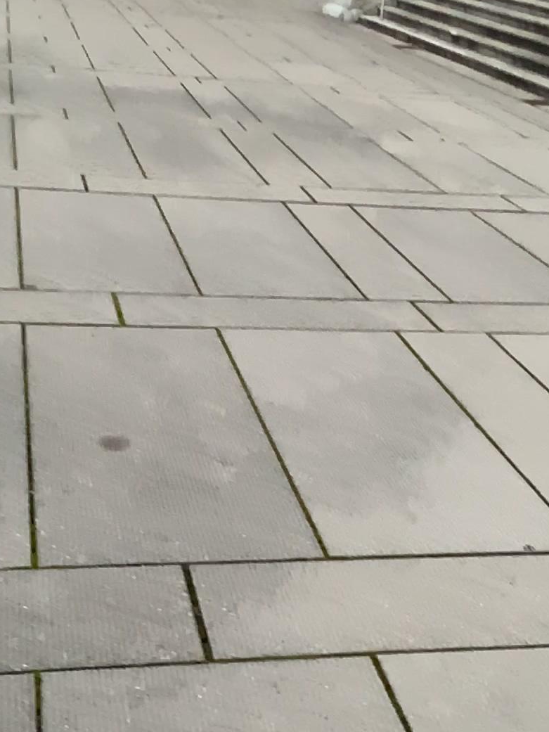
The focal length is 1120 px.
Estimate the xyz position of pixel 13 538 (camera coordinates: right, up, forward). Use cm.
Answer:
(-65, -43, 277)

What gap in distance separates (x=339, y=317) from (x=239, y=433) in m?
1.21

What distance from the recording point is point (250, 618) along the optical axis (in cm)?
258

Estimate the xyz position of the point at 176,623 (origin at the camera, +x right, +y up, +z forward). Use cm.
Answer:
(-22, -59, 252)

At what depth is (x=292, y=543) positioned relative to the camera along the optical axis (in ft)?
9.52

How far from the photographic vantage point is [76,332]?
4.11 metres

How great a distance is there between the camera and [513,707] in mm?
2360

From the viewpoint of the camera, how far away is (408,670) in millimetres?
2450

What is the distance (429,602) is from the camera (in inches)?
107

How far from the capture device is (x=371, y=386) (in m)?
3.94

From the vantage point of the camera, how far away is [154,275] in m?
4.76

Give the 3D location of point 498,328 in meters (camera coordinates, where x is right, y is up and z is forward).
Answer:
(0.93, 0.16, 4.65)

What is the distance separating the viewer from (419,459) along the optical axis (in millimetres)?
3437
